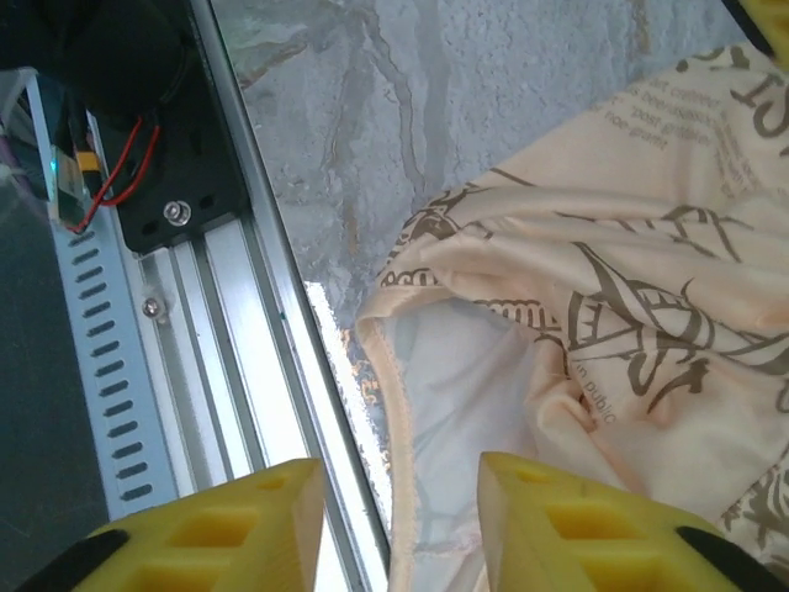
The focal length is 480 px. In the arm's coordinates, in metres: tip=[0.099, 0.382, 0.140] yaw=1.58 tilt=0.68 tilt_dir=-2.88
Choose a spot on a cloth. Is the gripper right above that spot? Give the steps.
Cloth: at (580, 311)
Where the gripper would land: (456, 435)
Gap right in the picture ≈ 0.046 m
Gap up in the picture ≈ 0.043 m
Picture right, in the arm's axes = (cos(yaw), sin(yaw)) = (cos(1.58), sin(1.58)) = (-0.009, 1.000)
Picture up, in the arm's axes = (-sin(yaw), cos(yaw)) = (-1.000, -0.009)
Move = gap right × picture right + gap up × picture up = 0.046 × (-0.009, 1.000) + 0.043 × (-1.000, -0.009) = (-0.043, 0.046) m
Target = tip + move = (0.099, 0.382) + (-0.043, 0.046) = (0.056, 0.428) m
Distance to move = √((-0.043)² + 0.046²) = 0.063 m
Lined up (within 0.02 m)? 0.063 ≥ 0.02, so no
